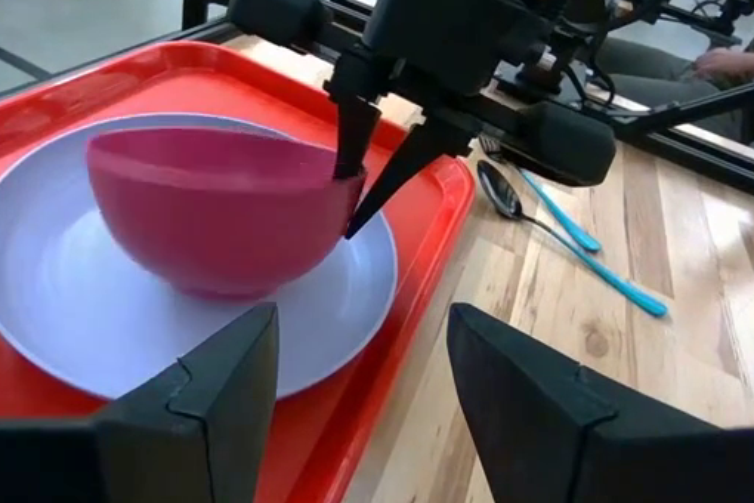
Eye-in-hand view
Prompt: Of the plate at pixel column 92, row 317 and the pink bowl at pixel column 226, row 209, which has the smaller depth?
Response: The pink bowl

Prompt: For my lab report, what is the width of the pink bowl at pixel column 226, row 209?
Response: Approx. 4.7 inches

